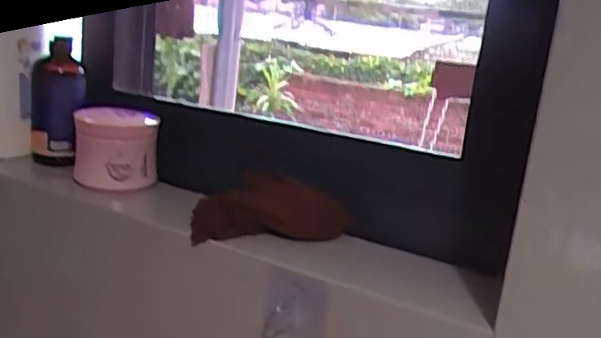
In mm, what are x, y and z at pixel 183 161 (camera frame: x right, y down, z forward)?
(-147, -9, 784)

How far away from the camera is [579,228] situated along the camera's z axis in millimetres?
495

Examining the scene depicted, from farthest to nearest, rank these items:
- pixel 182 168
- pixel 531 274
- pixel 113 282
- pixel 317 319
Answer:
1. pixel 182 168
2. pixel 113 282
3. pixel 317 319
4. pixel 531 274

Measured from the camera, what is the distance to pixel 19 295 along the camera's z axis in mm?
729

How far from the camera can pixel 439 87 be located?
108.42 inches

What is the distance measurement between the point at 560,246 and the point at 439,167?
6.15 inches

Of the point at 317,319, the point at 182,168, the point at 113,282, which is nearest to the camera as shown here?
the point at 317,319

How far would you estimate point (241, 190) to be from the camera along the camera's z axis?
693 mm

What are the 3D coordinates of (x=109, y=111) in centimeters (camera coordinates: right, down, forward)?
(-23.8, -7.2, 77.6)

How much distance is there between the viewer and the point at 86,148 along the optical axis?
2.456 ft

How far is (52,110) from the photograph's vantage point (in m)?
0.814

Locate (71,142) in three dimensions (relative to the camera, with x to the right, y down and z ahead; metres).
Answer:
(-0.297, -0.034, 0.808)

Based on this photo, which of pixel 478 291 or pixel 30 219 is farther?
pixel 30 219

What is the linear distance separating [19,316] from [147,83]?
358 mm

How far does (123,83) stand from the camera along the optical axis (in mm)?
875

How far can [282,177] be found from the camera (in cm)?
68.1

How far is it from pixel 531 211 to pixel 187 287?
360 millimetres

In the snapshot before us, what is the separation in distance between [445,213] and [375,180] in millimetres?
88

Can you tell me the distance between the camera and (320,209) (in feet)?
2.227

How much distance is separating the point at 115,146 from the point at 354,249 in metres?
0.306

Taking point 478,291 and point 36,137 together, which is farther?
point 36,137

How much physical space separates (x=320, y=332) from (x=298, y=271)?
2.43 inches

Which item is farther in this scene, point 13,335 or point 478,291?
point 13,335
